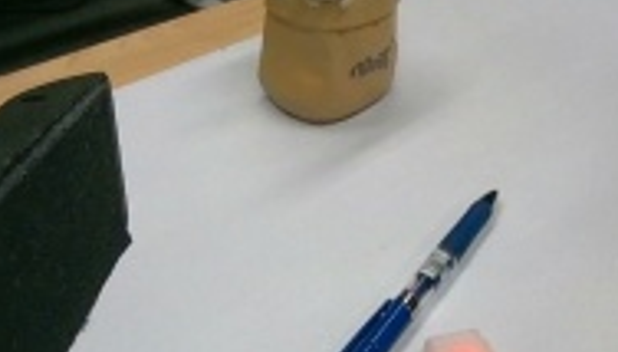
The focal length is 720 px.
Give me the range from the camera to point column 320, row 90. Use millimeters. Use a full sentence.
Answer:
The camera is separated from point column 320, row 90 by 406mm.
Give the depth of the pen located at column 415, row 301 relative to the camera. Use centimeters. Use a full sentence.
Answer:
The distance between the lens and the pen located at column 415, row 301 is 30.2cm.
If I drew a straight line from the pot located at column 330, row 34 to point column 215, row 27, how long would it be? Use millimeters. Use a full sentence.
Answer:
Point column 215, row 27 lies at a distance from the pot located at column 330, row 34 of about 198mm.
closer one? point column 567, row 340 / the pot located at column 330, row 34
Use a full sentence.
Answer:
From the camera's viewpoint, the closer of point column 567, row 340 and the pot located at column 330, row 34 is point column 567, row 340.
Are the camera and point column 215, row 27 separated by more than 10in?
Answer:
yes
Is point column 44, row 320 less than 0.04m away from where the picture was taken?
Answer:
no
